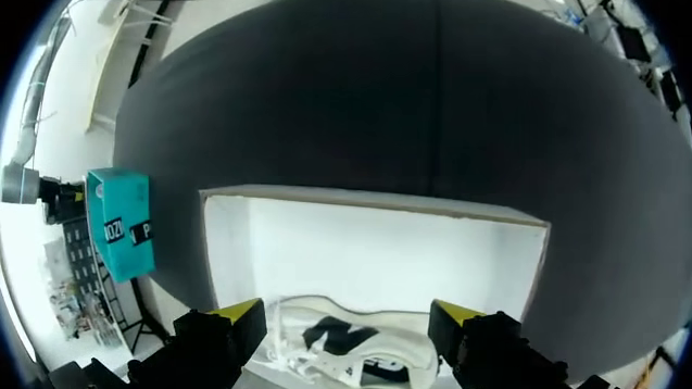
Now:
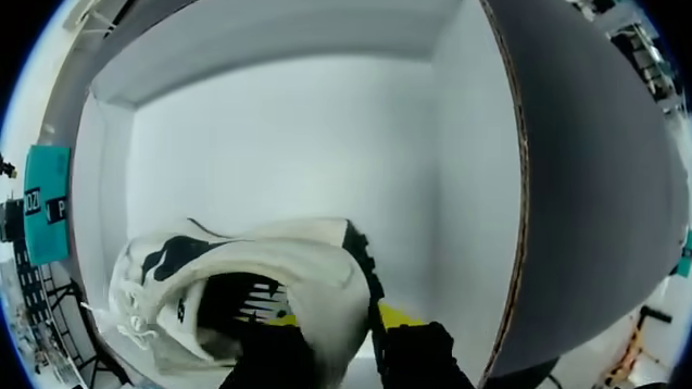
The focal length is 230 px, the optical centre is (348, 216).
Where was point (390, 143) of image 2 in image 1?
[464, 277]
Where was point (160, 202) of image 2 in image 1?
[295, 279]
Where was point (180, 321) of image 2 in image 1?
[349, 374]
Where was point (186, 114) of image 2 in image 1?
[315, 221]
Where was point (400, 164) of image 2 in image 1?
[466, 289]
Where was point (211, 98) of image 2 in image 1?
[339, 216]
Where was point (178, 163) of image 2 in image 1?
[313, 258]
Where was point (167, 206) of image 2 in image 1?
[303, 284]
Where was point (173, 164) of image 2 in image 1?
[307, 257]
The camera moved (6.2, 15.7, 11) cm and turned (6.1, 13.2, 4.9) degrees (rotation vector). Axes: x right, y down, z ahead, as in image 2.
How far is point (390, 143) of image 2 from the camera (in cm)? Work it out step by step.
Same point in image 1: (464, 277)
Lens distortion: too large to triangulate
Depth: about 17.5 cm
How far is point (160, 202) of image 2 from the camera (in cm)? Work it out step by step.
Same point in image 1: (295, 279)
Lens distortion: too large to triangulate
Depth: about 19.1 cm
